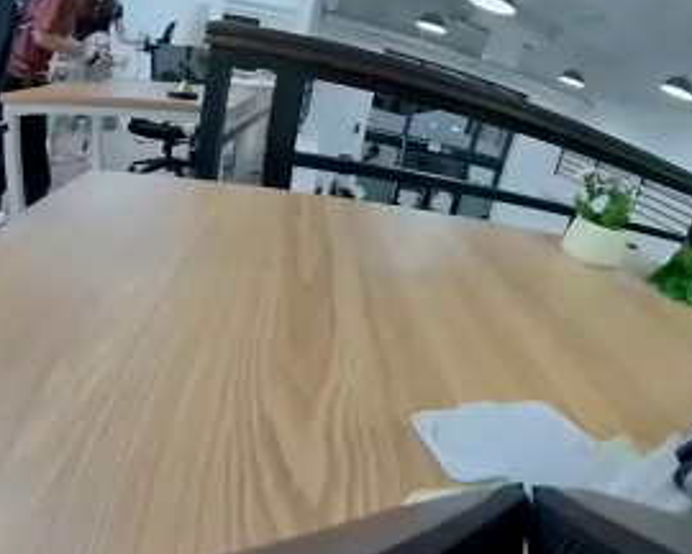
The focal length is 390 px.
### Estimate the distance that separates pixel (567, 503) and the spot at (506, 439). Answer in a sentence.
It comes to 10.6 centimeters.

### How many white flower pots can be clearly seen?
There is one white flower pot.

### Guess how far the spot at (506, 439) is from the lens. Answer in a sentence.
The depth is 17.9 centimeters.

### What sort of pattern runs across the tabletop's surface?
It has a wood grain pattern of wavy lines and long, pointed arches.

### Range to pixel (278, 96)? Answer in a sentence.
I'd say 80.5 centimeters.

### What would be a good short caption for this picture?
A mostly bare wooden tabletop beside a dark railing in a bright office, with greenery at the right.

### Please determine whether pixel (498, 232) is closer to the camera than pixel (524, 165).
Yes.

